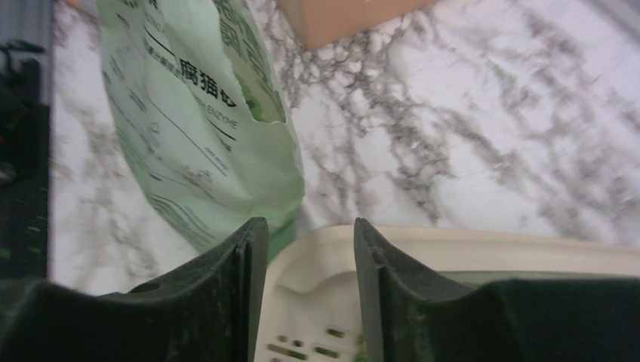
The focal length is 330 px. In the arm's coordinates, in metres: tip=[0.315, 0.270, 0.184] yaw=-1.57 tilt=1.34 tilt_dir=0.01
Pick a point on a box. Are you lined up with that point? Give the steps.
Box: at (325, 20)
Where the gripper would land, going straight down: (320, 260)
Error right in the picture ≈ 0.004 m
Error up in the picture ≈ 0.306 m
Picture right, in the arm's axes = (cos(yaw), sin(yaw)) = (cos(-1.57), sin(-1.57)) = (0.001, -1.000)
Picture up, in the arm's axes = (-sin(yaw), cos(yaw)) = (1.000, 0.001)
Move = error right × picture right + error up × picture up = 0.004 × (0.001, -1.000) + 0.306 × (1.000, 0.001) = (0.306, -0.004) m
Target = tip + move = (0.315, 0.270) + (0.306, -0.004) = (0.621, 0.266) m
Distance to move = √(0.306² + (-0.004)²) = 0.306 m
Lined up (within 0.02 m)? 0.306 ≥ 0.02, so no
